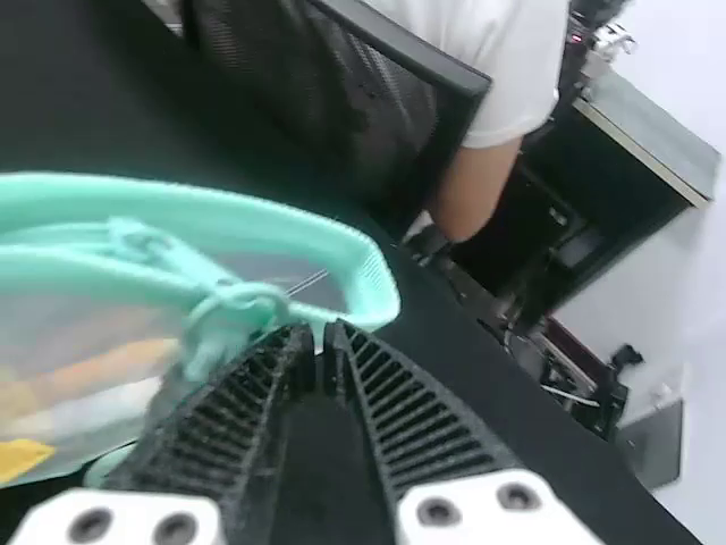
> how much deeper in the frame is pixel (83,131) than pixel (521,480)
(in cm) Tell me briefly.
Looks like 34.0 centimetres.
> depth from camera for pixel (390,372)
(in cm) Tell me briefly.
I'd estimate 11.1 centimetres.
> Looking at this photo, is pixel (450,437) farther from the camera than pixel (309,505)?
no
